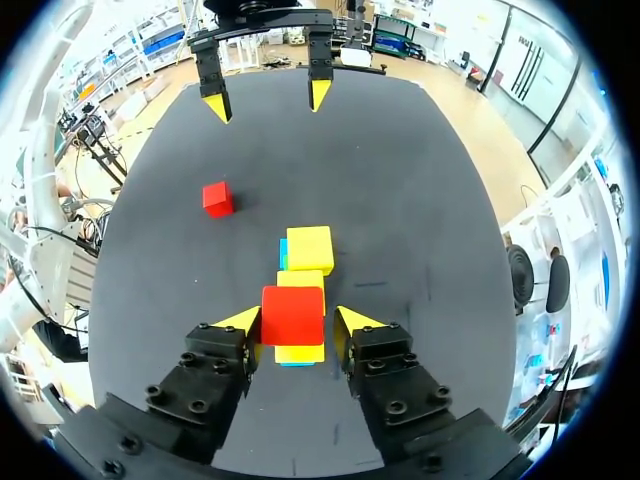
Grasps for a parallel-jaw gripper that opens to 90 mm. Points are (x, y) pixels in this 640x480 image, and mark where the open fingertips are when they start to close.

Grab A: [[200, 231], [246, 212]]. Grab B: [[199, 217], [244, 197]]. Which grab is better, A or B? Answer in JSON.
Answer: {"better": "B", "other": "slips"}

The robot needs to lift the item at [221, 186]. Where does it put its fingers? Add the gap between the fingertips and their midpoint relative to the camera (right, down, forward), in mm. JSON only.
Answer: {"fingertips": [[202, 209], [239, 196]], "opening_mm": 52, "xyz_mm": [-109, -38, 250]}

